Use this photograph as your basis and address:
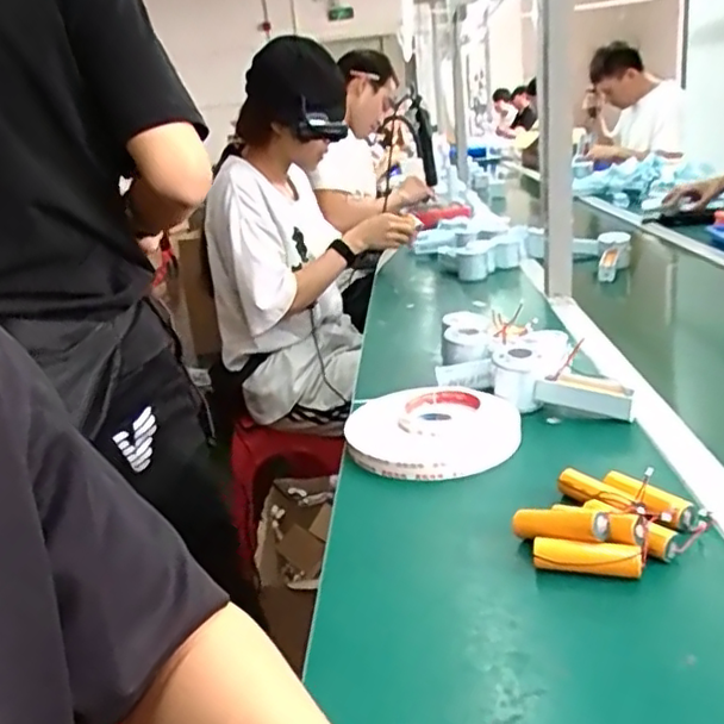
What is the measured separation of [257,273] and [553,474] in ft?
2.801

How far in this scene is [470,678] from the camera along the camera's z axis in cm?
42.9

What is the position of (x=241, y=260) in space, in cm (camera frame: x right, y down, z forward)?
(-23.5, -19.8, 138.4)

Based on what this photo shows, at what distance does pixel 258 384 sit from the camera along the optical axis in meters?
1.552

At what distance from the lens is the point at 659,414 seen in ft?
2.398

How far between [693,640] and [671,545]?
0.245 ft

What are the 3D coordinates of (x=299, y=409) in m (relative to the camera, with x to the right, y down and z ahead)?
(-0.135, 0.102, 1.541)

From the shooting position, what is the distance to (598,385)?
2.416 feet

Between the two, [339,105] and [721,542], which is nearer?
[721,542]

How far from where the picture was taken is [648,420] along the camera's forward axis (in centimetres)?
73.0

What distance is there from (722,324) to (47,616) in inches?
58.75

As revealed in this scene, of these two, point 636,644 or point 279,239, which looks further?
point 279,239

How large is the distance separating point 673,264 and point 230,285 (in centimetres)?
106.6

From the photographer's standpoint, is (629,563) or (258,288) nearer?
(629,563)

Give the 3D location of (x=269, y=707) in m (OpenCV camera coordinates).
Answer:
(-0.042, 0.156, 0.320)

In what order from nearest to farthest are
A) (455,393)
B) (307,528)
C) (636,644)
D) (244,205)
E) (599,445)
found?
(636,644), (599,445), (455,393), (244,205), (307,528)

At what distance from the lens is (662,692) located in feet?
1.331

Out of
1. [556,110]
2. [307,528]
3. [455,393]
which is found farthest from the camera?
[307,528]

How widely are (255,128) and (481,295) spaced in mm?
624

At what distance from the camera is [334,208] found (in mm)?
1894

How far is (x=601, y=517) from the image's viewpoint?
0.507m

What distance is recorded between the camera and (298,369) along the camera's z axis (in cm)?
153.8

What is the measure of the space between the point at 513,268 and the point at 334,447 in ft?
1.824
